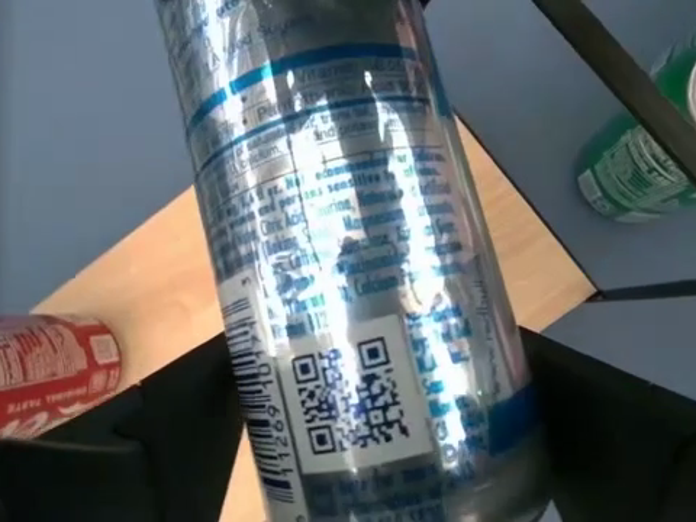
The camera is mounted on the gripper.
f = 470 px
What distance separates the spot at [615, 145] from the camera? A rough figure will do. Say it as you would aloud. two hundred seventy-two millimetres
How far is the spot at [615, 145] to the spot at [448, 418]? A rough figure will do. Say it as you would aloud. two hundred sixty millimetres
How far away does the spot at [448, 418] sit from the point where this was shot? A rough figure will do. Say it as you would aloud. seventy-one millimetres
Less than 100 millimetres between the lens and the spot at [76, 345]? no
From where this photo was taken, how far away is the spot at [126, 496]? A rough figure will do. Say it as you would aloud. fifty-three millimetres
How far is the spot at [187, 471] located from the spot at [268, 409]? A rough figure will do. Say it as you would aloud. fifteen millimetres
